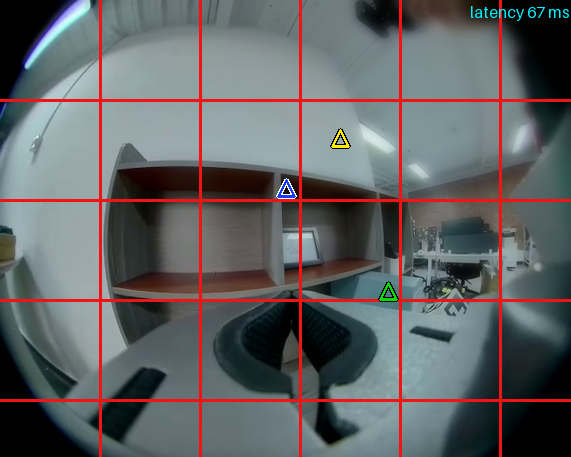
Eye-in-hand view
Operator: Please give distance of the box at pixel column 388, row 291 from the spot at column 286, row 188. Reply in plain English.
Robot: In the real scene, the box at pixel column 388, row 291 and the spot at column 286, row 188 are separated by 32.5 cm, point to point.
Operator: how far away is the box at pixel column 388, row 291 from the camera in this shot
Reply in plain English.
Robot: The distance between the lens and the box at pixel column 388, row 291 is 22.7 cm.
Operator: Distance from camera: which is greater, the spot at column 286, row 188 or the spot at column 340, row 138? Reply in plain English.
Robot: Of the spot at column 286, row 188 and the spot at column 340, row 138, the more distant from the viewpoint is the spot at column 340, row 138.
